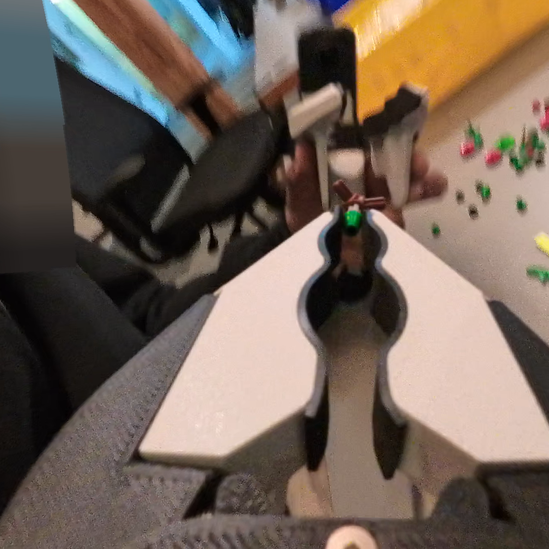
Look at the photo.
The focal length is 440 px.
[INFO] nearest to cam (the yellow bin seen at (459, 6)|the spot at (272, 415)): The spot at (272, 415).
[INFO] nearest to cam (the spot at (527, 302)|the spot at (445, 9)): The spot at (527, 302).
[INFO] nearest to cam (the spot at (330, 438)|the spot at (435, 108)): The spot at (330, 438).
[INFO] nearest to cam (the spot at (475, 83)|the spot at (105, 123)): The spot at (475, 83).
